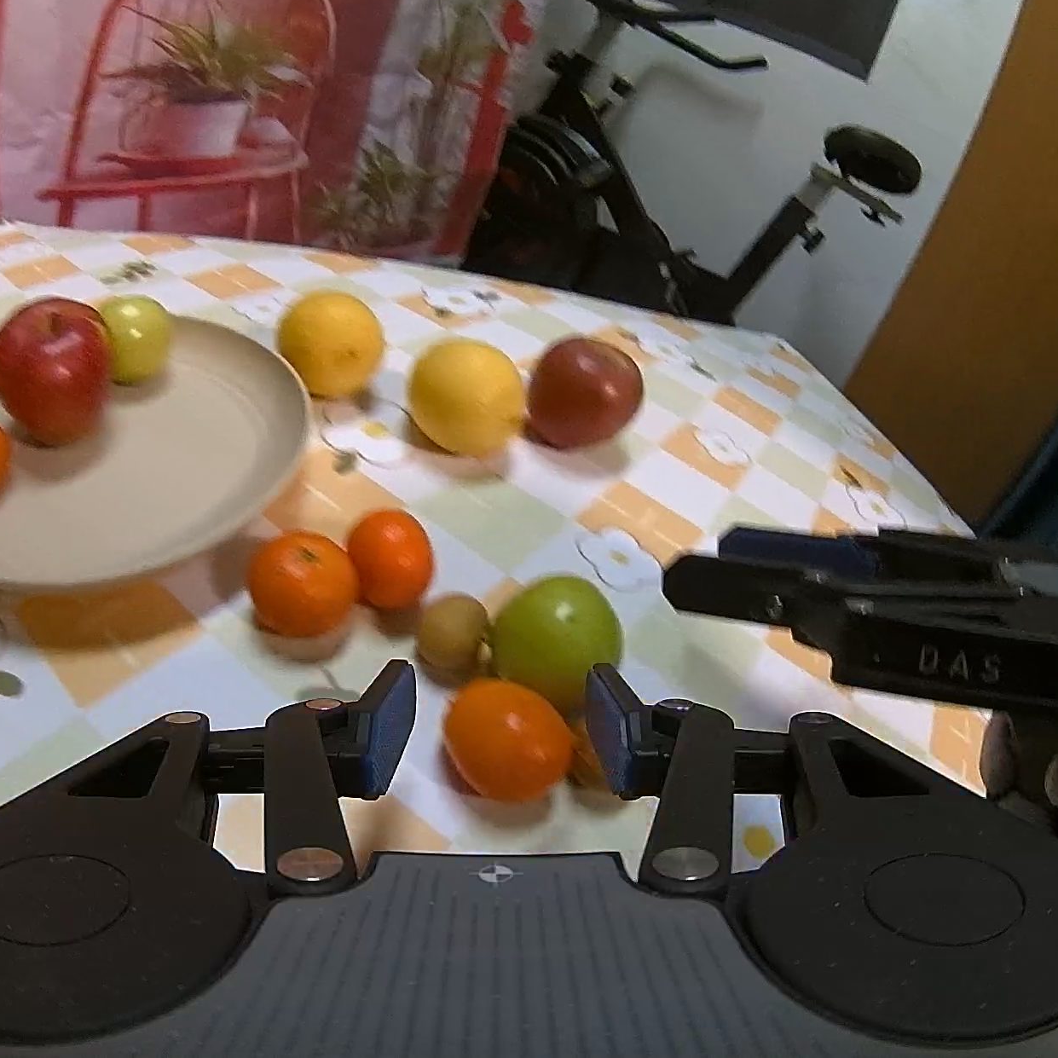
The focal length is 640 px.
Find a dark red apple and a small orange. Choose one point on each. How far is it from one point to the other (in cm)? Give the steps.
Dark red apple: at (48, 359), depth ≈ 20.7 cm
Small orange: at (303, 582), depth ≈ 20.1 cm
Offset in the image plane ≈ 14.8 cm
Depth offset = 20.7 - 20.1 = 0.6 cm
Total distance = √(offset in the image plane² + depth offset²) = √(14.8² + 0.6²) = 14.8 cm
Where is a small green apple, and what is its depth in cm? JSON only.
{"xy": [137, 325], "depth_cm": 26.5}
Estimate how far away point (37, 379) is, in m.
0.206
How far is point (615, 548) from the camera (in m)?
0.304
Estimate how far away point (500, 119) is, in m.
1.167
